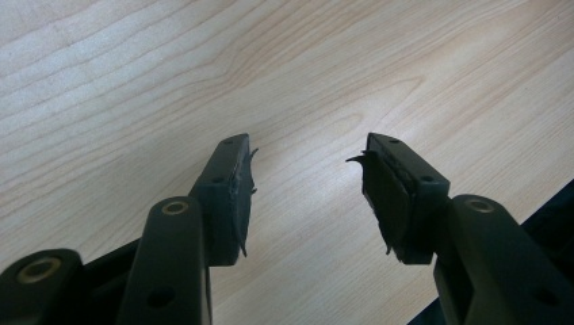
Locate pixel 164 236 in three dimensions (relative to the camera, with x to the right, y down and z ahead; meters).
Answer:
(-0.027, 0.016, 0.065)

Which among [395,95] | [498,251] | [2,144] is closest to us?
[498,251]

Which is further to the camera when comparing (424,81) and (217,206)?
(424,81)

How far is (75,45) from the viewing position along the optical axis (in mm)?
138

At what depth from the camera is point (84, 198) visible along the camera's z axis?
139mm

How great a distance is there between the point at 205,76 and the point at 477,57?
176mm

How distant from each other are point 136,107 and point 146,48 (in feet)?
0.099

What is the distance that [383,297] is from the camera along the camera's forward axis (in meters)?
0.178

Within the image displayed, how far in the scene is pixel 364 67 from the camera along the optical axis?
174mm

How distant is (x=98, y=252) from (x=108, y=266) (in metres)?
0.089

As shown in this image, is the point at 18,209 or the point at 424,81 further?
the point at 424,81

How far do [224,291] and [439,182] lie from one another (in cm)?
12.5

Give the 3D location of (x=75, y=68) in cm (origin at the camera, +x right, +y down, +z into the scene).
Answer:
(-10.0, -4.5, 13.8)

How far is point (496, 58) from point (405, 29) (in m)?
0.072

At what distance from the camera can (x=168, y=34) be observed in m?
0.148

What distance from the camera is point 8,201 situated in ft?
0.434

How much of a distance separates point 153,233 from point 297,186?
105 mm

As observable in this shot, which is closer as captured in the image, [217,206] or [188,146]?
[217,206]

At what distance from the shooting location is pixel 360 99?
17.4 cm

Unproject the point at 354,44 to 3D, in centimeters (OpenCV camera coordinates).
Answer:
(3.9, -7.0, 17.2)

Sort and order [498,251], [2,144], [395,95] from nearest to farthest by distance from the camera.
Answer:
[498,251], [2,144], [395,95]

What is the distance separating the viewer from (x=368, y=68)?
0.175 meters

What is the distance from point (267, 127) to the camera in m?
0.160
